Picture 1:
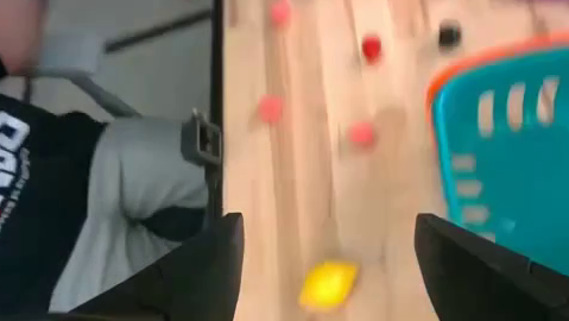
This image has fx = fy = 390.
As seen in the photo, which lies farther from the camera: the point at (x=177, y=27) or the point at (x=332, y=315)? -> point at (x=177, y=27)
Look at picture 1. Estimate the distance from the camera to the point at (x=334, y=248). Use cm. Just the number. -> 40.9
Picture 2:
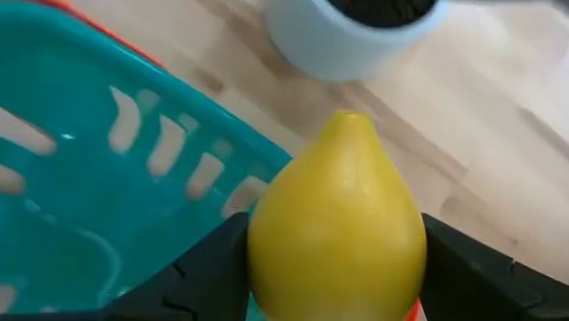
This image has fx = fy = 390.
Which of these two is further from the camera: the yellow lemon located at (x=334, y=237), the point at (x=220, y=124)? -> point at (x=220, y=124)
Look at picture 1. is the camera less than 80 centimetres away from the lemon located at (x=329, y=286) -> Yep.
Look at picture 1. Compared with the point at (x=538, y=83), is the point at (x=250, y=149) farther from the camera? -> Yep.
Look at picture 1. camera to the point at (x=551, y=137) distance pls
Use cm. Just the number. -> 35.6
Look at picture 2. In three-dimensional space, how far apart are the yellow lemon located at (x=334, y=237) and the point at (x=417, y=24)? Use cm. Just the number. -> 16.7
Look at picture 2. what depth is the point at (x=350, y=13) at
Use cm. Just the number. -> 20.2
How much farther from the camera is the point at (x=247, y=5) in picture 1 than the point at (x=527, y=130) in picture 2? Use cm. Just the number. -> 26.0
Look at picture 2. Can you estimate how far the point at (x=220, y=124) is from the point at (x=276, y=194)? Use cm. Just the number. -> 8.1
